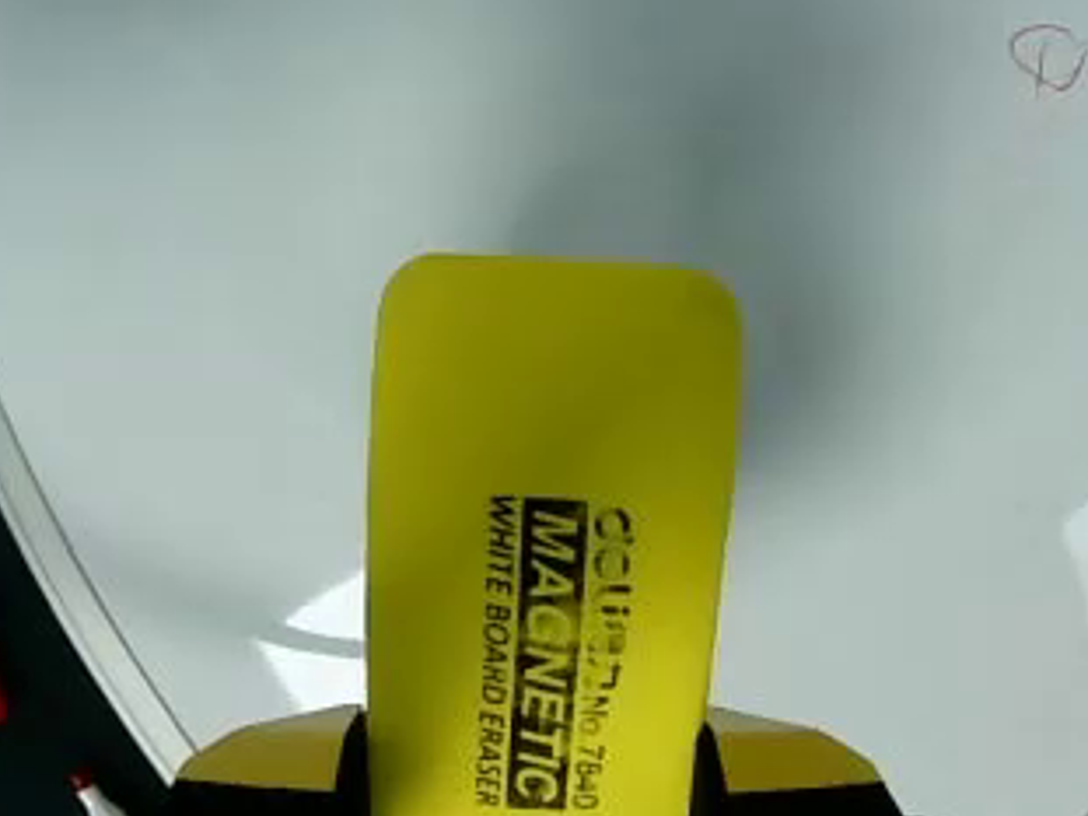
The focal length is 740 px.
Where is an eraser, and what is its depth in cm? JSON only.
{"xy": [547, 593], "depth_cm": 8.7}
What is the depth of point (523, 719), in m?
0.085
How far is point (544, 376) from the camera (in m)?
0.090
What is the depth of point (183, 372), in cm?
17.7
